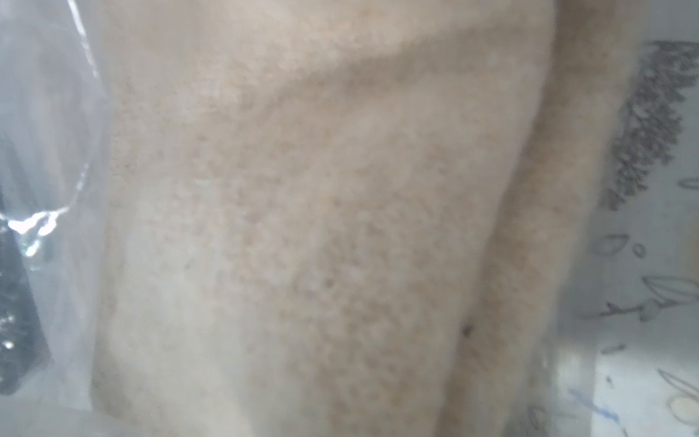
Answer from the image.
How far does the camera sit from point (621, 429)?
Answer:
About 4.0 inches.
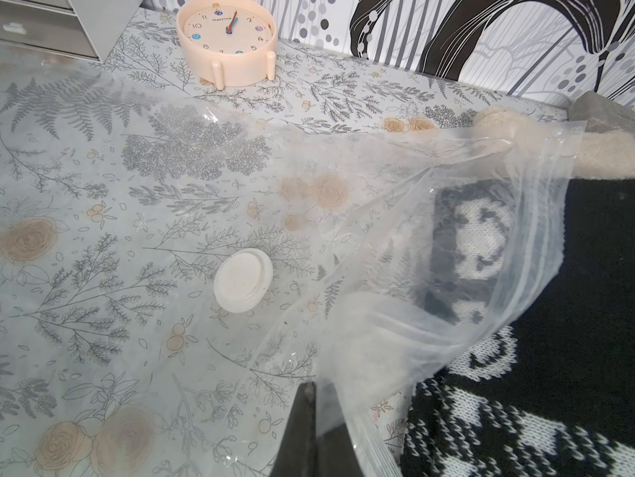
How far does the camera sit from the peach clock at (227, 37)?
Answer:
About 13.4 inches.
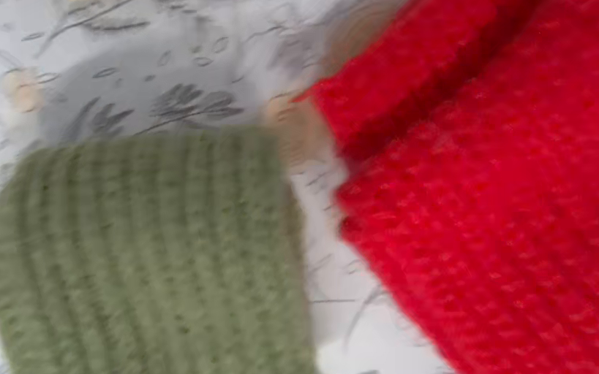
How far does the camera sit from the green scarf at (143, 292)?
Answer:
About 5.9 inches.
